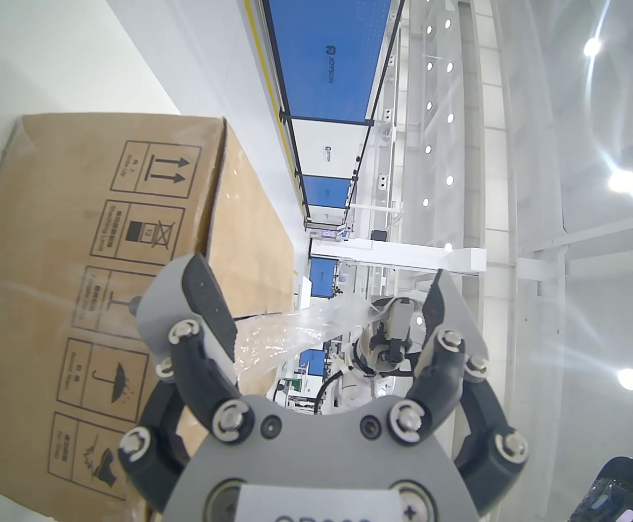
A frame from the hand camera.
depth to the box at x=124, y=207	0.13 meters
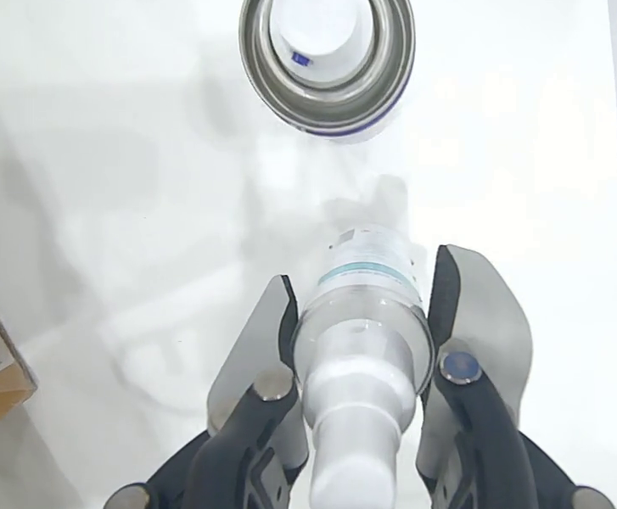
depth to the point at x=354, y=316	0.09 meters
